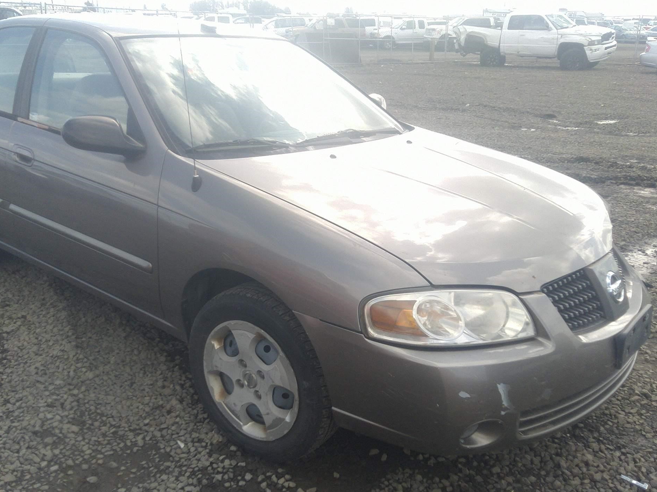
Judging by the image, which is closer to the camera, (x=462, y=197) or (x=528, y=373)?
(x=528, y=373)

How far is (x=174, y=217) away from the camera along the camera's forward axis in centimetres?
291

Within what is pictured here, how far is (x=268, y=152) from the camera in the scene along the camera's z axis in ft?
10.4

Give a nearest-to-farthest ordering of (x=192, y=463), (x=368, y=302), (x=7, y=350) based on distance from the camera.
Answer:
(x=368, y=302) < (x=192, y=463) < (x=7, y=350)

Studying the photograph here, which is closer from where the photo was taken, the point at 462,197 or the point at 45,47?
the point at 462,197

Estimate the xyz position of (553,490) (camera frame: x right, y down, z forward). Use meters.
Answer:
(0.85, 0.92, 2.70)

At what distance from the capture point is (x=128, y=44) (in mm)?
3468

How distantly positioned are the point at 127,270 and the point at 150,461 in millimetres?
870

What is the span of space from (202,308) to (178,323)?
255mm

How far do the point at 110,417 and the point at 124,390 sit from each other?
23cm

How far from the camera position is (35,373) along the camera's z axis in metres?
3.44

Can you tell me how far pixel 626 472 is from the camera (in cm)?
280

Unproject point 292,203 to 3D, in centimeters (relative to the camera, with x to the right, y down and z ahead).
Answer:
(-14, -16, 269)

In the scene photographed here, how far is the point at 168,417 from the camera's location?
3.10 metres

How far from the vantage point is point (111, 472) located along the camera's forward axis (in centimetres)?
273

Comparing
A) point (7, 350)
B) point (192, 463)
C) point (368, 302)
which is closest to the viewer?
point (368, 302)

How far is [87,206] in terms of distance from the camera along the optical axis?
3.30 metres

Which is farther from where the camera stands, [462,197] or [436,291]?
[462,197]

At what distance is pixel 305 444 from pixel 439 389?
24.2 inches

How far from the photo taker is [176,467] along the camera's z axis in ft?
9.09

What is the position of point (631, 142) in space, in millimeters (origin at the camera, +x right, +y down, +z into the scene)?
(4198, -1435, 9973)

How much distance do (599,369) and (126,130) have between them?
7.26 ft

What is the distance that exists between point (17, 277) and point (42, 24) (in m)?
1.64
